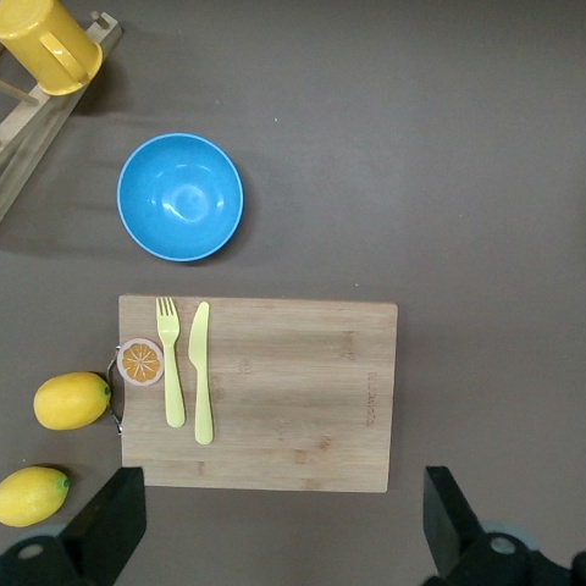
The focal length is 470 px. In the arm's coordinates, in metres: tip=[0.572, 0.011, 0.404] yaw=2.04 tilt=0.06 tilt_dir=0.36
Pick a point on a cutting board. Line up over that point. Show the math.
Cutting board: at (302, 371)
Going straight down, the gripper lands at: (309, 300)
Offset right in the picture: about -0.010 m
Offset up in the picture: about -0.086 m
Picture right, in the arm's axes = (cos(yaw), sin(yaw)) = (cos(2.04), sin(2.04)) = (-0.452, 0.892)
Picture up, in the arm's axes = (-sin(yaw), cos(yaw)) = (-0.892, -0.452)
Move = offset right * picture right + offset up * picture up = -0.010 * (-0.452, 0.892) + (-0.086) * (-0.892, -0.452) = (0.081, 0.030) m
New position = tip + move = (0.572, 0.011) + (0.081, 0.030) = (0.653, 0.041) m
Length of the move = sqrt(0.081^2 + 0.030^2) = 0.086 m
Lined up before moving (within 0.02 m)? 0.086 >= 0.02, so no
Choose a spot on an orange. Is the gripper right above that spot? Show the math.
Orange: at (138, 360)
Going straight down, the gripper lands at: (309, 300)
Offset right in the picture: about -0.205 m
Offset up in the picture: about -0.068 m
Picture right, in the arm's axes = (cos(yaw), sin(yaw)) = (cos(2.04), sin(2.04)) = (-0.452, 0.892)
Picture up, in the arm's axes = (-sin(yaw), cos(yaw)) = (-0.892, -0.452)
Move = offset right * picture right + offset up * picture up = -0.205 * (-0.452, 0.892) + (-0.068) * (-0.892, -0.452) = (0.153, -0.152) m
New position = tip + move = (0.572, 0.011) + (0.153, -0.152) = (0.725, -0.141) m
Length of the move = sqrt(0.153^2 + (-0.152)^2) = 0.216 m
Lined up (within 0.02 m)? 0.216 >= 0.02, so no
